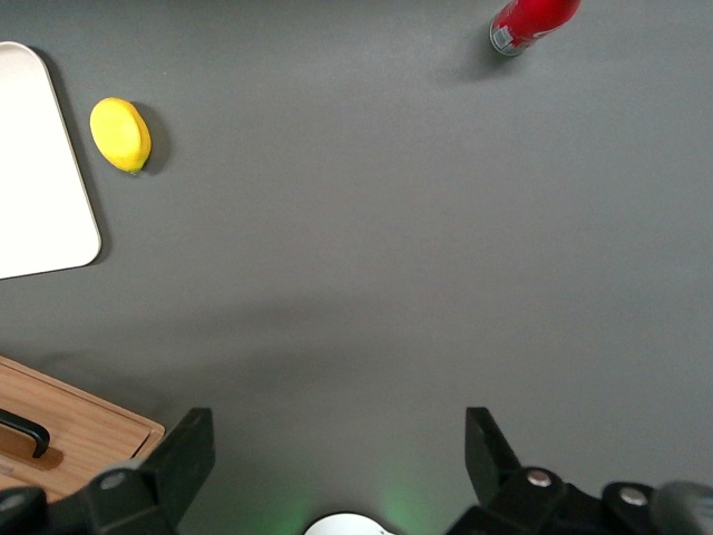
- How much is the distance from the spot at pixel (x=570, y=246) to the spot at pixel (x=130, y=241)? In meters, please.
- 0.593 m
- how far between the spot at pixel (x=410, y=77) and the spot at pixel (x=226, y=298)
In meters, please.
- 0.375 m
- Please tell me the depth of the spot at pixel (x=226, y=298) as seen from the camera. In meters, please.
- 0.590 m
